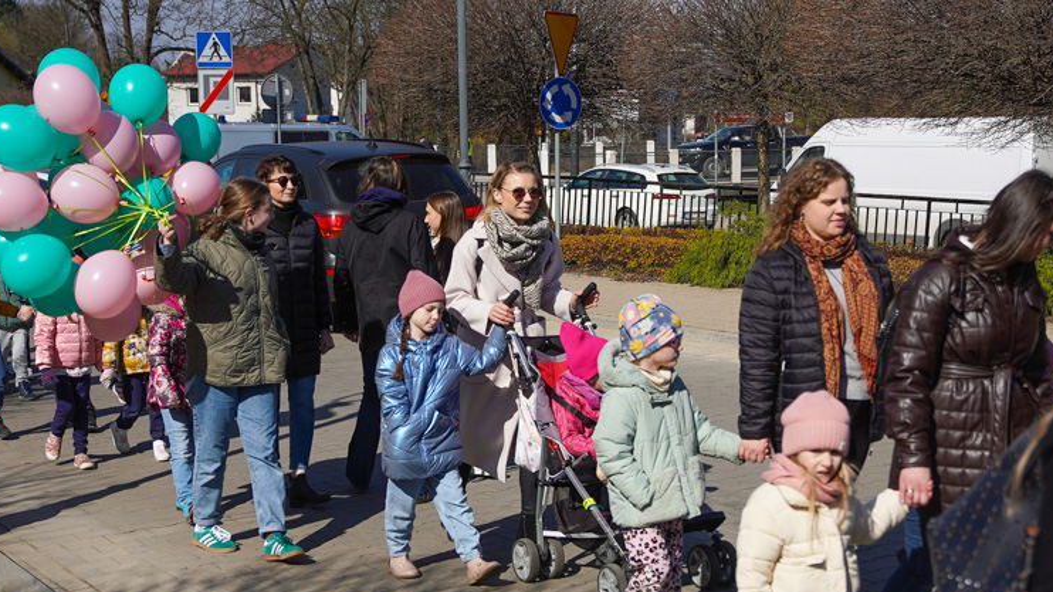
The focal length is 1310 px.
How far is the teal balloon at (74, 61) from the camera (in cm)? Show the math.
Endpoints: (38, 65), (100, 79)
True span ≈ 31.9 cm
Span in pixels = √((100 - 38)² + (79 - 65)²) = 64 px
Distance from the camera = focal length · true span / span in pixels = 1310 · 31.9 / 64 = 653.0 cm
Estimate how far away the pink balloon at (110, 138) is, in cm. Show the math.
Endpoints: (109, 110), (109, 173)
True span ≈ 30.7 cm
Span in pixels = 173 - 110 = 63 px
Distance from the camera = focal length · true span / span in pixels = 1310 · 30.7 / 63 = 638.4 cm
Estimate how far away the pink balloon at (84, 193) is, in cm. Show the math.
Endpoints: (50, 194), (119, 194)
True span ≈ 33.3 cm
Span in pixels = 119 - 50 = 69 px
Distance from the camera = focal length · true span / span in pixels = 1310 · 33.3 / 69 = 632.2 cm
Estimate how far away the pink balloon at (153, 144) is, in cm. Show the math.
Endpoints: (157, 120), (157, 175)
True span ≈ 28.7 cm
Span in pixels = 175 - 120 = 55 px
Distance from the camera = focal length · true span / span in pixels = 1310 · 28.7 / 55 = 683.6 cm
